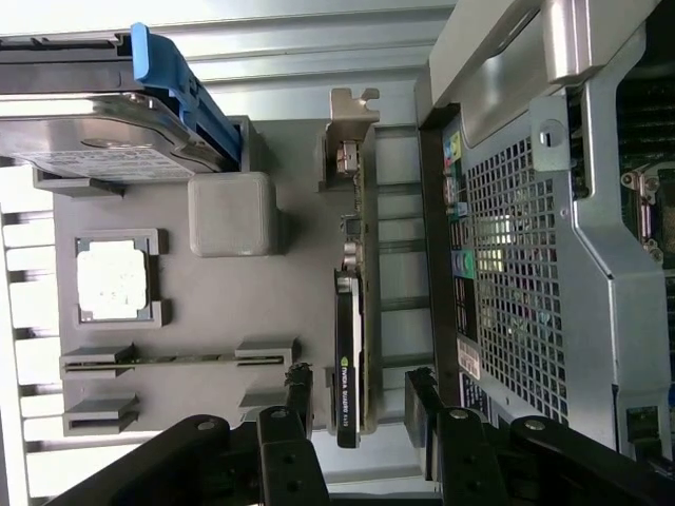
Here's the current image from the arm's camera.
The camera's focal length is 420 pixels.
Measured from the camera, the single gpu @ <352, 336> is 8.2 in away.
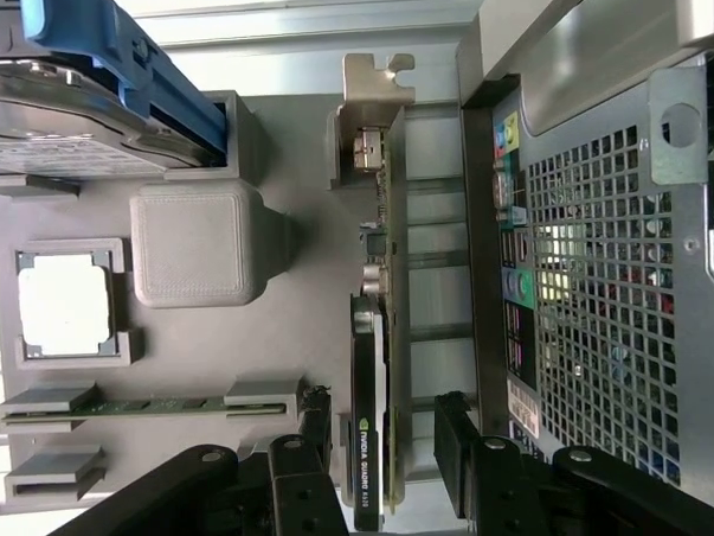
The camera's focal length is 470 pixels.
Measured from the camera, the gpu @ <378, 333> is 6.8 in away.
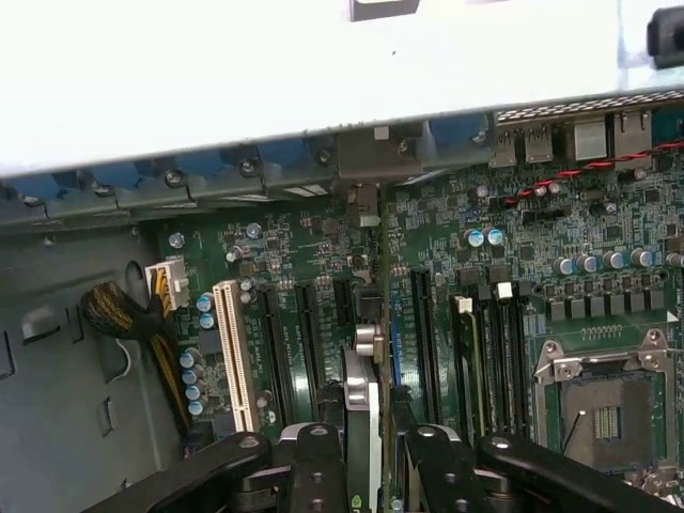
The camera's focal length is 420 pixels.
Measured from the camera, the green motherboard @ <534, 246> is 8.7 in away.
